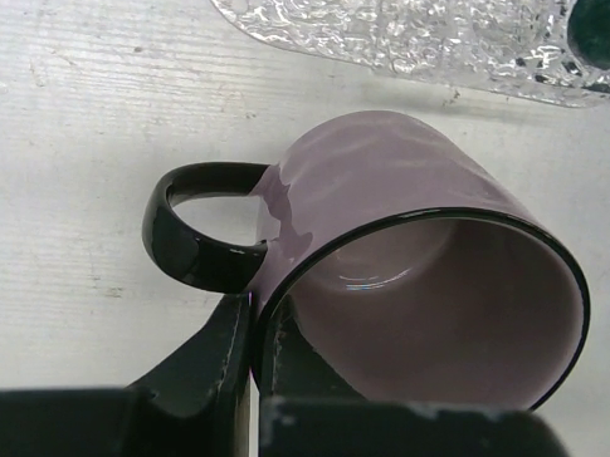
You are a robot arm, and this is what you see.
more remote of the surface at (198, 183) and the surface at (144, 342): The surface at (144, 342)
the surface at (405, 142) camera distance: 154 millimeters
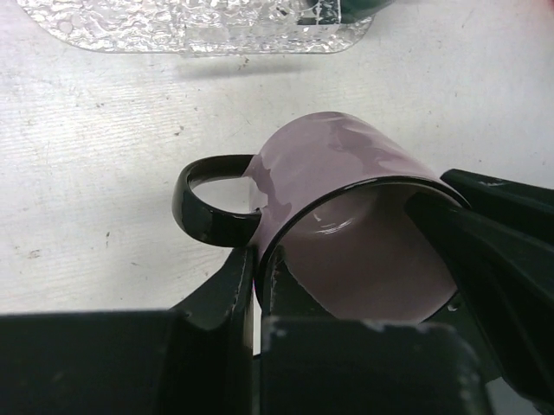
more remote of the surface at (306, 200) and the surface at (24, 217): The surface at (24, 217)
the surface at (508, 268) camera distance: 99 millimeters
